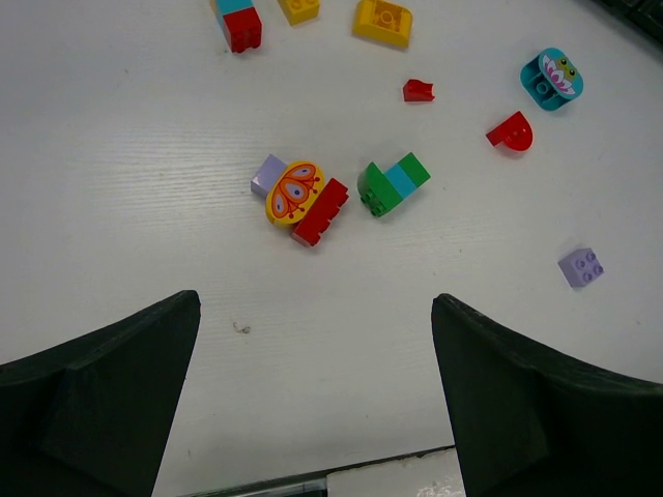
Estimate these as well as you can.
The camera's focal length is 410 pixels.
- To centre the purple block at (581, 268) by extending the frame, which side should I extend, left or right?
- right
- Suppose a pointer is wrongly resting on the small red lego at (314, 225) instead of the purple block at (581, 268). To fix it, should it slide left or right in the picture?
- right
- Is nudging the green brick at (410, 165) to the right in the camera frame the way to close the gap between it and the gripper?
- no
- Which word, left or right, makes 'the green brick at (410, 165) is not to the ___ of the gripper' true from the camera's view?
- left
